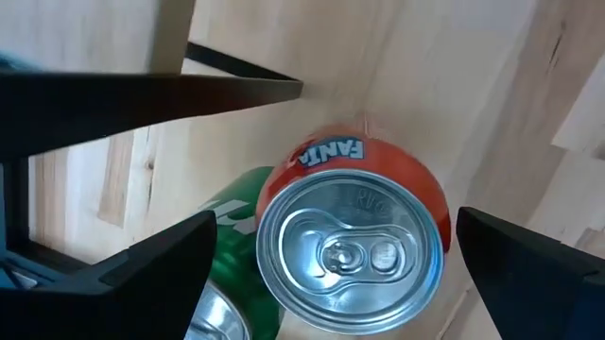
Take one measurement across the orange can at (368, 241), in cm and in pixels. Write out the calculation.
Physical size ≈ 5.6 cm
Opposite edges: (261, 191), (440, 276)
Apparent size = √((440 − 261)² + (276 − 191)²) = 198 px
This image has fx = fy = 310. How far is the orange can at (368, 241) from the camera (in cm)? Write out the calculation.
Distance from the camera = focal length × physical size / apparent size = 310 × 5.6 / 198 = 8.8 cm
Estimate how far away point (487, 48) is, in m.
0.170
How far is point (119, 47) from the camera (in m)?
0.057
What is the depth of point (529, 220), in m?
0.191
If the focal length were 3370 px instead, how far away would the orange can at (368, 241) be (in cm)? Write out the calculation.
Distance from the camera = focal length × physical size / apparent size = 3370 × 5.6 / 198 = 95.3 cm
